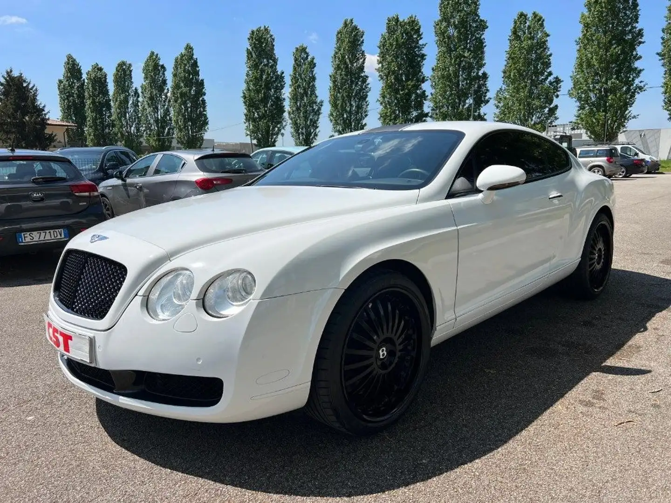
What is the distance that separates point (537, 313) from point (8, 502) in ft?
11.9

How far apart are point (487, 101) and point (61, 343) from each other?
3899 centimetres

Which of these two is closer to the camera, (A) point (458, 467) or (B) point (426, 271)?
(A) point (458, 467)

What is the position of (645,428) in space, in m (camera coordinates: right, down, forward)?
(1.43, 0.82, 2.50)

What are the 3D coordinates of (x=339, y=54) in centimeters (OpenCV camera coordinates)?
(33, -1493, 4091)

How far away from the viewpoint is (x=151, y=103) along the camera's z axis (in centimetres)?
4856

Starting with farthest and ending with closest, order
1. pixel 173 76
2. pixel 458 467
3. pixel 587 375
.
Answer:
1. pixel 173 76
2. pixel 587 375
3. pixel 458 467

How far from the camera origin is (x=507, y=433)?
2461 millimetres

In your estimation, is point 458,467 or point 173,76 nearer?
point 458,467

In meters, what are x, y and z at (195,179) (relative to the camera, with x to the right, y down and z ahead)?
(-2.02, -1.04, 7.76)

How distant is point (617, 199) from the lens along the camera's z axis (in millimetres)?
14727

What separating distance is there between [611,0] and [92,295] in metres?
39.5

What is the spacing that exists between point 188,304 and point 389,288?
0.87 m

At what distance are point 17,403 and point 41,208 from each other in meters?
3.78

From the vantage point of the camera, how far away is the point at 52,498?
205cm

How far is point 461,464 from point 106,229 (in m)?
1.94

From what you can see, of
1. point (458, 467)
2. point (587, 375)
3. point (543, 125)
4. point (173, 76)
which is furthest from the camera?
point (173, 76)

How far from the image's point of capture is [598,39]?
112ft

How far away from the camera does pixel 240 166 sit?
27.4ft

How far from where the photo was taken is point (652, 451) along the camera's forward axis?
2309 mm

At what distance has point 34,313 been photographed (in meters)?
4.63

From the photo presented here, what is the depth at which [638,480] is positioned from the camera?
6.88 ft

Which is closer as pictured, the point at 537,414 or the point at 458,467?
the point at 458,467
